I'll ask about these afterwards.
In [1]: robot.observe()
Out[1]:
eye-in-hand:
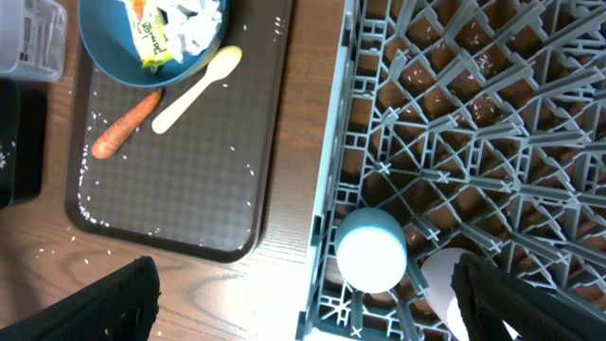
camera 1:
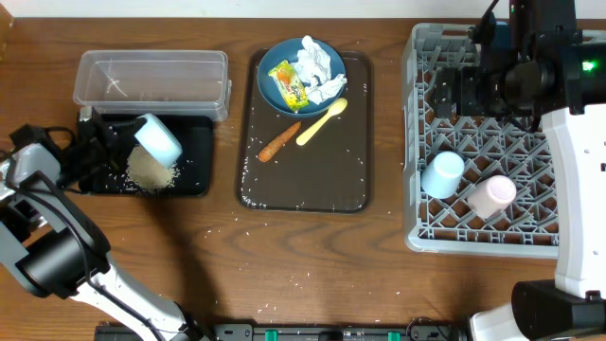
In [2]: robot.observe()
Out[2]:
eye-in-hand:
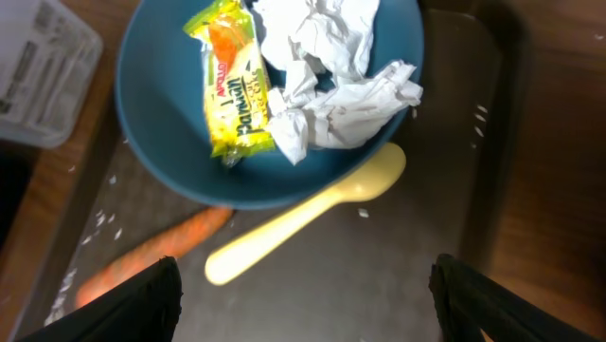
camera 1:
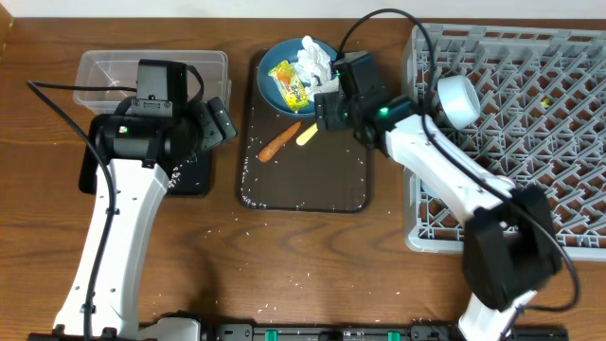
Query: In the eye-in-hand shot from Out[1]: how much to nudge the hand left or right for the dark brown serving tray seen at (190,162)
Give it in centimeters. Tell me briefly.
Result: Maybe 15.2 cm left.
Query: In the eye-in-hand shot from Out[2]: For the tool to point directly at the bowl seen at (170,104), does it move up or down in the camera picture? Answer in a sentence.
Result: The gripper should go up.
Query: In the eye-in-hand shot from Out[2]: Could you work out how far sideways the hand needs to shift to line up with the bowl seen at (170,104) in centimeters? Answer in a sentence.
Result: I'd say 9.9 cm left.
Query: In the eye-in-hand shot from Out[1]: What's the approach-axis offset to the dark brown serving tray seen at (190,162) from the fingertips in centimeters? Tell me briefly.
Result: 31.2 cm along the approach axis.
